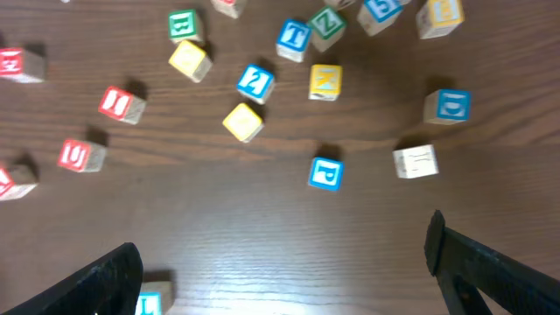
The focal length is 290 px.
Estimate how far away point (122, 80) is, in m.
0.344
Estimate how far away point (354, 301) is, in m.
0.316
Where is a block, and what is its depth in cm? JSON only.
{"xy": [292, 43], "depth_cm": 30.2}
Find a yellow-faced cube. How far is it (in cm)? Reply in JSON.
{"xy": [325, 84], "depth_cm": 29.8}
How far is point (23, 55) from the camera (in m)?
0.321
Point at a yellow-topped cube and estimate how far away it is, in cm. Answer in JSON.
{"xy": [189, 60], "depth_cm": 30.7}
